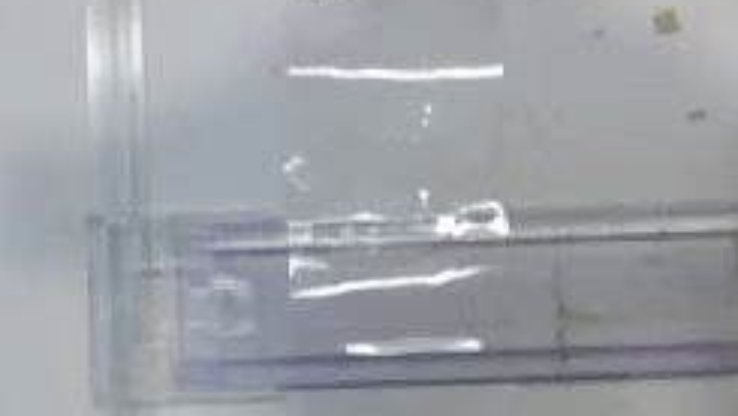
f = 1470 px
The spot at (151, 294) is 0.0 centimeters above the tabletop.
